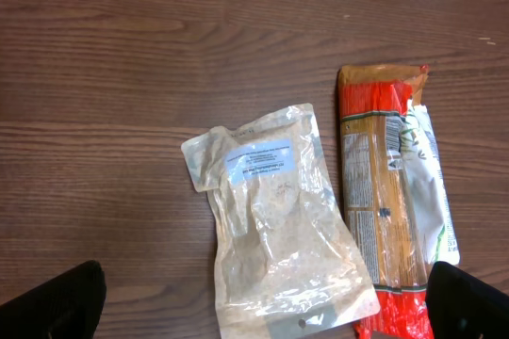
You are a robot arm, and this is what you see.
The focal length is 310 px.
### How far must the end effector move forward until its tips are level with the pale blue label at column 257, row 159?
20.9 centimetres

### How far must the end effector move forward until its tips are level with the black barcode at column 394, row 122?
22.9 centimetres

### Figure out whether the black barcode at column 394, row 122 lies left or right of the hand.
right

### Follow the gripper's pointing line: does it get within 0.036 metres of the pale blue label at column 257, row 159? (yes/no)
no

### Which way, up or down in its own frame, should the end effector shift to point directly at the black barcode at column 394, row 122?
down

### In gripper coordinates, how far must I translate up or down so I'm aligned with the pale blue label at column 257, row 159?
down 5.3 centimetres

